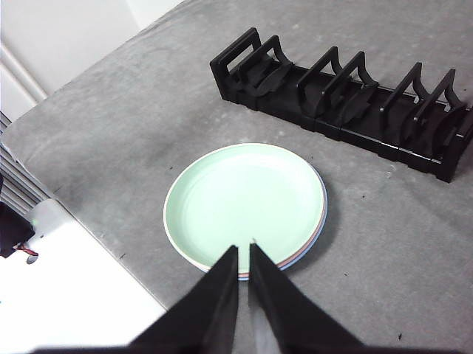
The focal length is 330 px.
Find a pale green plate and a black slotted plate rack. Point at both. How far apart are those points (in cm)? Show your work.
Pale green plate: at (244, 195), depth ≈ 46.2 cm
Black slotted plate rack: at (417, 130), depth ≈ 39.2 cm
Difference in the image plane ≈ 21.8 cm
Depth difference = 46.2 − 39.2 = 7.0 cm
Total distance = √(difference in the image plane² + depth difference²) = √(21.8² + 7.0²) = 22.9 cm
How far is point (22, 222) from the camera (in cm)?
51.8
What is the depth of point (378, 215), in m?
0.399
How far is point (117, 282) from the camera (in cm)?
43.5
